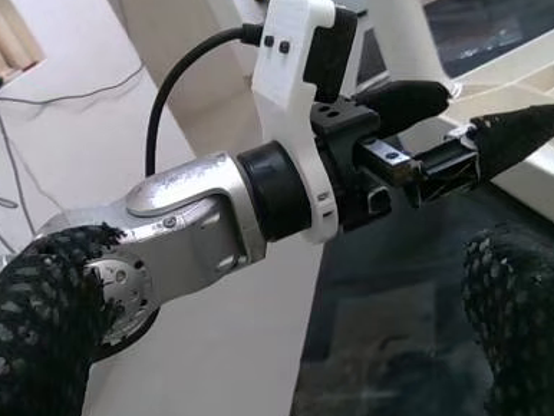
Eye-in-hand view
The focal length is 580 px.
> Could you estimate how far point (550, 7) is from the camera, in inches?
~22.7 in
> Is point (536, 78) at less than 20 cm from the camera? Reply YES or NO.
NO
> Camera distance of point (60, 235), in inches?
~3.7 in
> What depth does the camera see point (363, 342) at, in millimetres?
~296 mm
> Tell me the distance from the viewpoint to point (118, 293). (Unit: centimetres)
~22.8 cm
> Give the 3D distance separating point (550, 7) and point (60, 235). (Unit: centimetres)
~59.8 cm
